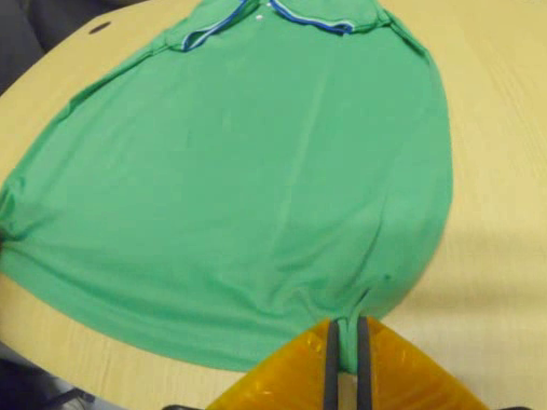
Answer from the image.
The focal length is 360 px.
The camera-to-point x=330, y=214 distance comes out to 204 millimeters.
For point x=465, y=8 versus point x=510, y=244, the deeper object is point x=465, y=8.
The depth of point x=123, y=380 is 167 millimeters.
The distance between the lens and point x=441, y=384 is 89 millimeters.
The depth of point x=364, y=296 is 167 millimeters.
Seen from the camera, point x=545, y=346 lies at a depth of 121 millimeters.
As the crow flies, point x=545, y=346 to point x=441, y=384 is 88 millimeters.
